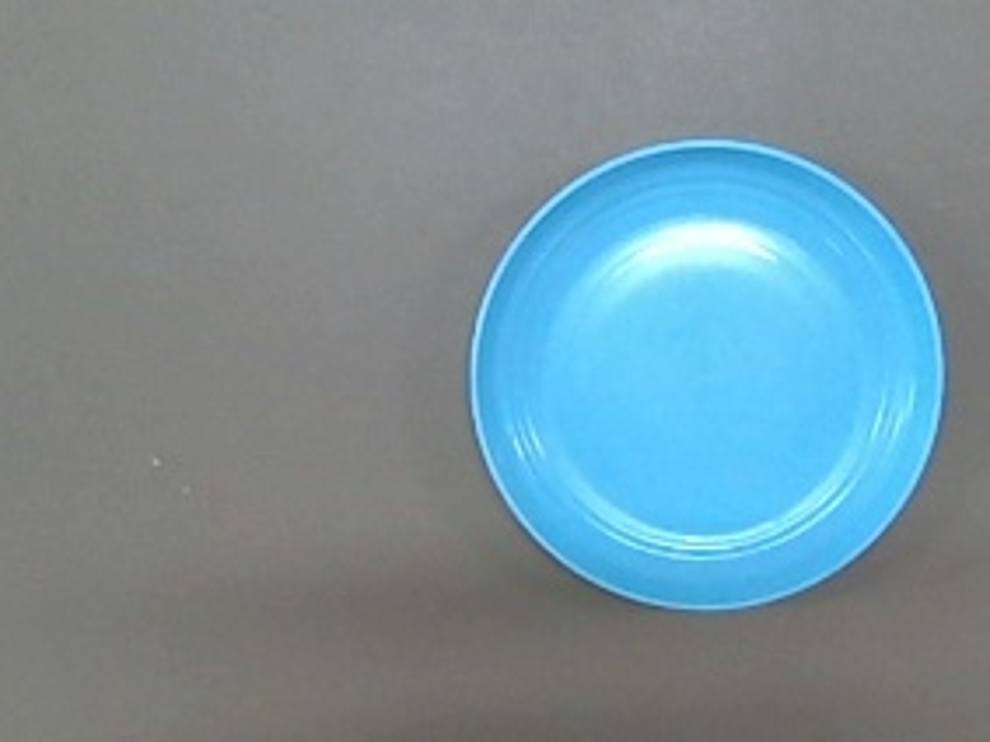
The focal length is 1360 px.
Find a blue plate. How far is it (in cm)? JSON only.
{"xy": [708, 355], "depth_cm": 58.4}
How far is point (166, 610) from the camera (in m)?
0.61
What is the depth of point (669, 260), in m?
0.58
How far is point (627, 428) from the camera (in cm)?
58.8
